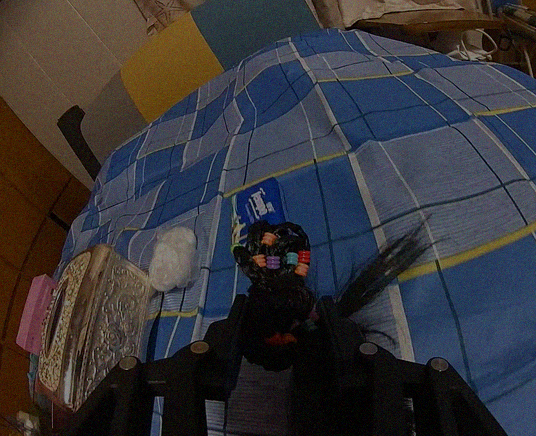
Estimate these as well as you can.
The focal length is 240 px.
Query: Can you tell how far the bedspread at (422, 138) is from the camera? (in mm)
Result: roughly 214mm
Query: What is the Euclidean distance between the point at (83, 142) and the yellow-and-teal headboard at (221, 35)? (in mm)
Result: roughly 884mm
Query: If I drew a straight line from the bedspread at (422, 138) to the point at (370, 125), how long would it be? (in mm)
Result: roughly 67mm
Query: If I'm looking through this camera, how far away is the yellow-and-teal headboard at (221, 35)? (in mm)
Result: roughly 675mm
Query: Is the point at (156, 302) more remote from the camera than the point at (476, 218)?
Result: yes
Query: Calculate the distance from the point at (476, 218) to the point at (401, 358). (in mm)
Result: roughly 124mm
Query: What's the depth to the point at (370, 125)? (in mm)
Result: roughly 258mm
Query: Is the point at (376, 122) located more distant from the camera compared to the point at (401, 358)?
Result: yes
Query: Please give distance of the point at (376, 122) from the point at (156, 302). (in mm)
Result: roughly 334mm
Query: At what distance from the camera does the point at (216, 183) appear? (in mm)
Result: roughly 345mm
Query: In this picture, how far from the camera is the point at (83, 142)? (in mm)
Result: roughly 964mm
